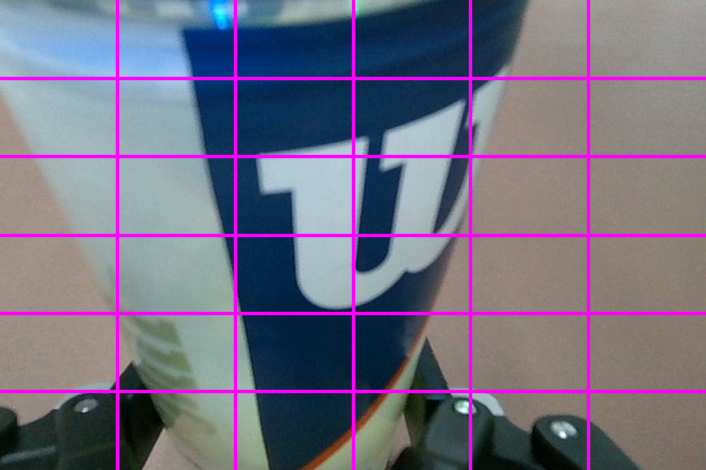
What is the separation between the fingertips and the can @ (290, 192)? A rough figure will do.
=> ~5 in.
